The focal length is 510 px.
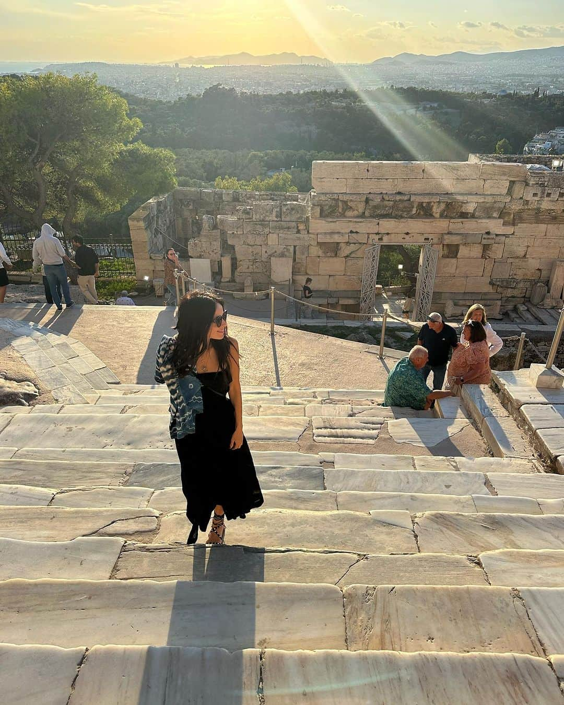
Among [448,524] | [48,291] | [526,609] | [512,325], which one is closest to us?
[526,609]

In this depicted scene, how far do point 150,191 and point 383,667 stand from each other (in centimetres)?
2184

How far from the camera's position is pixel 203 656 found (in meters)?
2.08

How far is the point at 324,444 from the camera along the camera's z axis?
5.33 metres

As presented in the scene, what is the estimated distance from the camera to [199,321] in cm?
280

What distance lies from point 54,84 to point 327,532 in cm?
2114

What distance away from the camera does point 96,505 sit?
3547 mm

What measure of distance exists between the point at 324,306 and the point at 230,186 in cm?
1425

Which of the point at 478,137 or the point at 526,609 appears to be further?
the point at 478,137

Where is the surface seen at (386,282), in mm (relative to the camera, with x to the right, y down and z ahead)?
(4176, -2816, 20484)

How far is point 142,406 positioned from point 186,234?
14.6 m

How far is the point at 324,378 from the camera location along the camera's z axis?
339 inches

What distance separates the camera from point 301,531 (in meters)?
3.18

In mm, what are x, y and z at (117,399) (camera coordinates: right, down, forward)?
(-2141, 609, 6660)

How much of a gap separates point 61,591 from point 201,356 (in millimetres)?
1351

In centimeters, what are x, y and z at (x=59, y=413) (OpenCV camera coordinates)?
(-255, 70, 586)

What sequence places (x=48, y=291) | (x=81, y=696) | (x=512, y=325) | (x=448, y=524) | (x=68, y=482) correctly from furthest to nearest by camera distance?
(x=512, y=325)
(x=48, y=291)
(x=68, y=482)
(x=448, y=524)
(x=81, y=696)

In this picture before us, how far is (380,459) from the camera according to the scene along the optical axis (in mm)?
4637

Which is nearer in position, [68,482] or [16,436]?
[68,482]

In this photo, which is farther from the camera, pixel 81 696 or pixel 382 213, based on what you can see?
pixel 382 213

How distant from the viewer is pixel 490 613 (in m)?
2.39

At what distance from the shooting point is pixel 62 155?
806 inches

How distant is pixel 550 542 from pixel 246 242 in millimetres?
12606
